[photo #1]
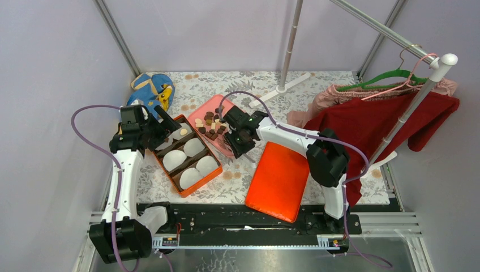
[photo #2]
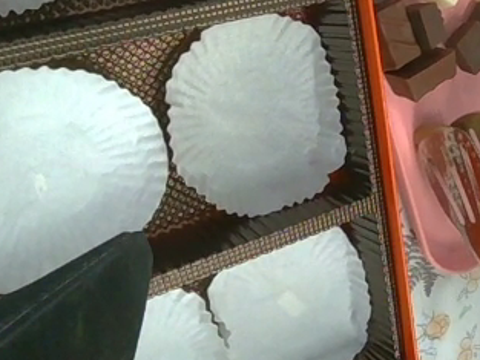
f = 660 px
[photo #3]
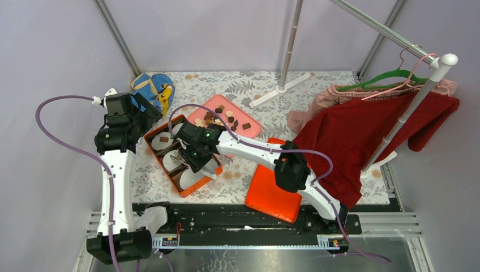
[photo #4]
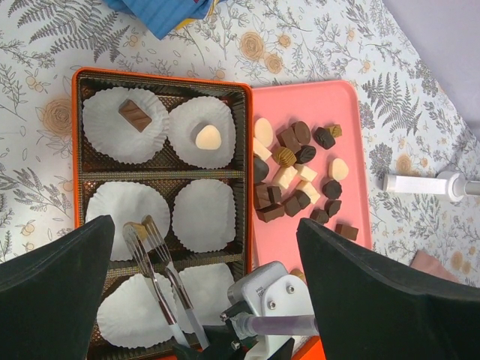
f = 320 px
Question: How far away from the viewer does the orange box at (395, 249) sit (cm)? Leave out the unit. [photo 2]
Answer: 32.1

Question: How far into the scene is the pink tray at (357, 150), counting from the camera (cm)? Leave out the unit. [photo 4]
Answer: 54.7

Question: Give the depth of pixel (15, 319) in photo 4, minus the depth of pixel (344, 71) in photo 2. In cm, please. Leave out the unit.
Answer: -23.8

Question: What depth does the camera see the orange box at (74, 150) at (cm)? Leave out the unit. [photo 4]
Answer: 30.3

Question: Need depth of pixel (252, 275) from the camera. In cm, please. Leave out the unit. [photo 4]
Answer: 22.1

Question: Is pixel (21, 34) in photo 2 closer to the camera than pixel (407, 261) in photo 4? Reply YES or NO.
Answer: YES

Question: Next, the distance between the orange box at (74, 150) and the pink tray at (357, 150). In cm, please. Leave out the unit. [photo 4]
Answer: 43.0

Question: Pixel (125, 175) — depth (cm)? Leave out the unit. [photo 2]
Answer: 30.3

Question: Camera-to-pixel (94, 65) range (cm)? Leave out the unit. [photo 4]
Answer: 35.6

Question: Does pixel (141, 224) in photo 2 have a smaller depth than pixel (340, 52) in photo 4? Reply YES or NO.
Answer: YES

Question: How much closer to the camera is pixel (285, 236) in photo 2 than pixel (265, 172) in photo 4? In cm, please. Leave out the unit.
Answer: 13.9

